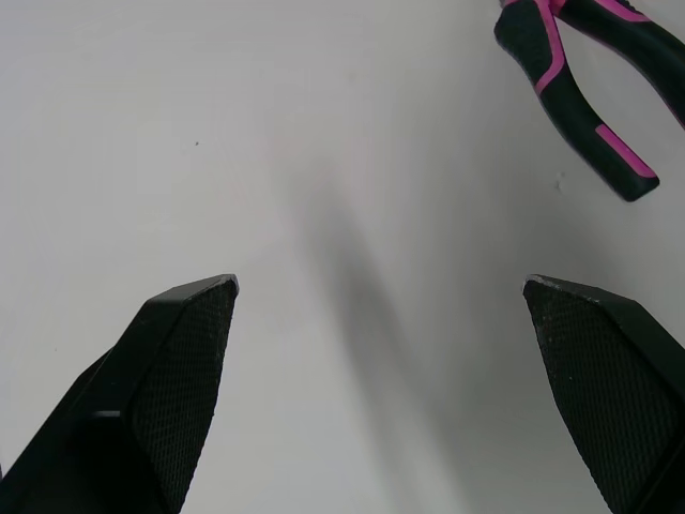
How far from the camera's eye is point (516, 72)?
0.17m

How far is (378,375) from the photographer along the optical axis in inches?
6.11

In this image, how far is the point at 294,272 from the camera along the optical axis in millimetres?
168

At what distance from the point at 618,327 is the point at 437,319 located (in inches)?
3.56

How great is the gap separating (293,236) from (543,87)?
11.6cm

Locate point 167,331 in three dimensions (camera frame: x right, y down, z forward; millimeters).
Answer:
(-27, 12, 65)

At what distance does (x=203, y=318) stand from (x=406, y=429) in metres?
0.10

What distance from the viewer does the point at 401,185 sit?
171mm

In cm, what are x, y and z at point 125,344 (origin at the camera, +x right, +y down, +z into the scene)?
(-3.3, 1.3, 6.3)

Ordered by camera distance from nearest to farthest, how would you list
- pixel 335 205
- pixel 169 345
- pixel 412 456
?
1. pixel 169 345
2. pixel 412 456
3. pixel 335 205

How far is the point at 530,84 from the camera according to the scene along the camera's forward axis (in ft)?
0.56

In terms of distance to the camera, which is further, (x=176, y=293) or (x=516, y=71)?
(x=516, y=71)

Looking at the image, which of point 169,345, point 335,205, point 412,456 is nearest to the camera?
point 169,345

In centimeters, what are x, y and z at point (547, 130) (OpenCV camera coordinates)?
(8.1, -5.0, 16.7)

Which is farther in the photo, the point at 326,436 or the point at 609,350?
the point at 326,436

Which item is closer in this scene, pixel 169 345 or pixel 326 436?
pixel 169 345

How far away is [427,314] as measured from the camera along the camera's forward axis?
0.16m

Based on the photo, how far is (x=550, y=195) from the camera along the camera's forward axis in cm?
16.2

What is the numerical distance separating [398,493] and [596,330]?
0.10 meters

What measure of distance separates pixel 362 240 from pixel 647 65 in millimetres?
133

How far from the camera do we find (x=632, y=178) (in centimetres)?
15.3

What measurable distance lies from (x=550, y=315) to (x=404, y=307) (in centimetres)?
7.4

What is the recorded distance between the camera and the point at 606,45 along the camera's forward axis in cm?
17.1
